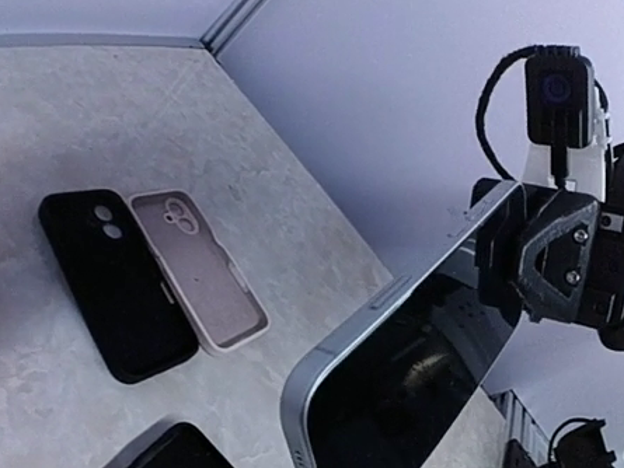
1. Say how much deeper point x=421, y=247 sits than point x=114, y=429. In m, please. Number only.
0.448
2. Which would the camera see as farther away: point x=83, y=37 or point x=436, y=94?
point x=436, y=94
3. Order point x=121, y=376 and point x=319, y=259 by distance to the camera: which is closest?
point x=121, y=376
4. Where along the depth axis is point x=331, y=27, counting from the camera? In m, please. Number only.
0.691
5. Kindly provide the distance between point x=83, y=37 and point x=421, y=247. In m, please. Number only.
0.540
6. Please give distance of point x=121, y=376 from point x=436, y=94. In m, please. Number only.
0.544
